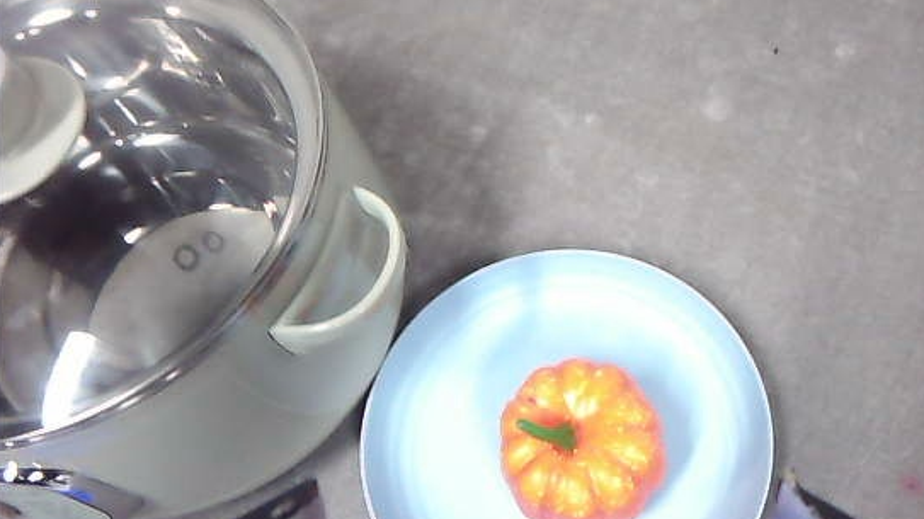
Would telling the robot to swing its gripper rightward in the camera frame send it toward it or away from it, with respect to the lid?
Answer: away from it
If the gripper is at the image centre, which way, left or right, must it move in the image to get away from the lid?
Answer: right
